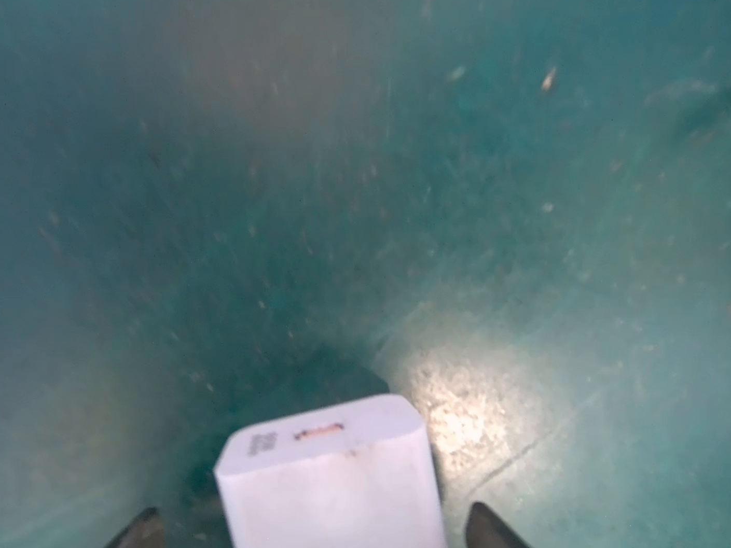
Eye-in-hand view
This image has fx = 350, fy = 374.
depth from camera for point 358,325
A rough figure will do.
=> 0.10 metres
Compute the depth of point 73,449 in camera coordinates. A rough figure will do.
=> 0.09 metres
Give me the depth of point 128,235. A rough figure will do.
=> 0.09 metres
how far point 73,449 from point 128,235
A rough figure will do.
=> 0.06 metres
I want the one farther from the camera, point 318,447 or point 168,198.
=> point 168,198
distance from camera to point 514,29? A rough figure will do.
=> 0.11 metres
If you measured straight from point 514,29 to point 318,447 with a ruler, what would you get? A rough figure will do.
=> 0.11 metres
